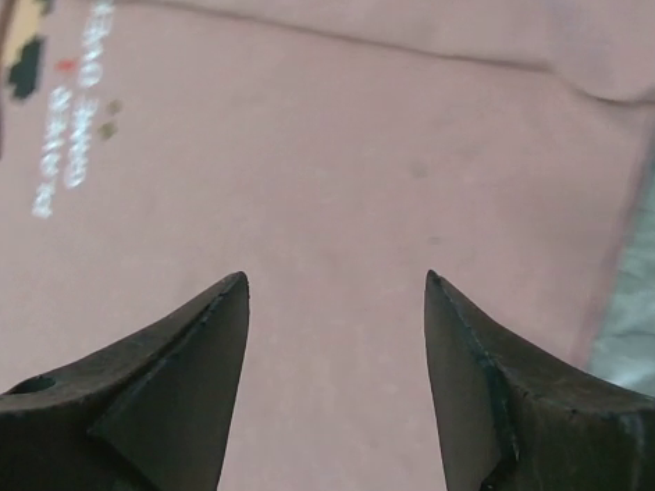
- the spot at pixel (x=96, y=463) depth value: 7 cm
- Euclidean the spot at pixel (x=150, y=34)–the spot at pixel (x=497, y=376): 29 cm
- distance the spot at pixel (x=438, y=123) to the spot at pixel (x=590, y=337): 11 cm
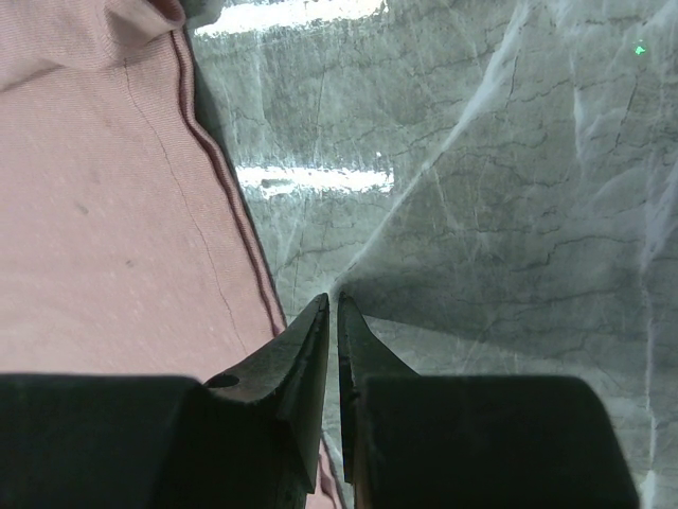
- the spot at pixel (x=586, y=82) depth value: 9 cm
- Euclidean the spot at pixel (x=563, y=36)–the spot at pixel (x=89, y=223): 20 cm
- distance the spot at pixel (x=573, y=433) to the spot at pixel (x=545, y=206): 9 cm
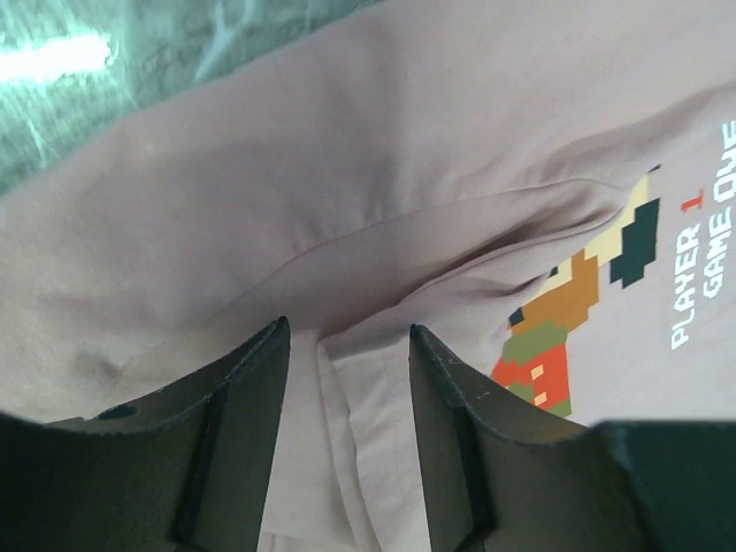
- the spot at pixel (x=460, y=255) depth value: 16 cm
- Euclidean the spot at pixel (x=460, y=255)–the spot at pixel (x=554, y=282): 6 cm
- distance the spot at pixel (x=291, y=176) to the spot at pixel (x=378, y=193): 3 cm
